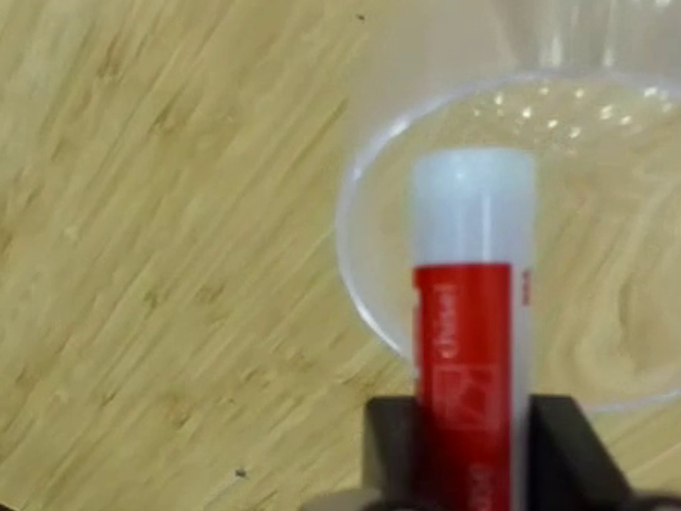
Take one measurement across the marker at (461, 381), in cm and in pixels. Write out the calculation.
Actual size ~ 1.6 cm
Endpoints: (418, 381), (528, 381)
Apparent size = 528 - 418 = 110 px
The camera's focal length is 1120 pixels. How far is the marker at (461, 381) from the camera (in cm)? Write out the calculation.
Depth = focal length * actual size / apparent size = 1120 * 1.6 / 110 = 16.3 cm
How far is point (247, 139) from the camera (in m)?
0.36
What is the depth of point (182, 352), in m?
0.46
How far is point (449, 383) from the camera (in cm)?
15.6
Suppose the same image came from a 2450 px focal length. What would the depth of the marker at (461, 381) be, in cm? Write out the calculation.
Depth = focal length * actual size / apparent size = 2450 * 1.6 / 110 = 35.6 cm
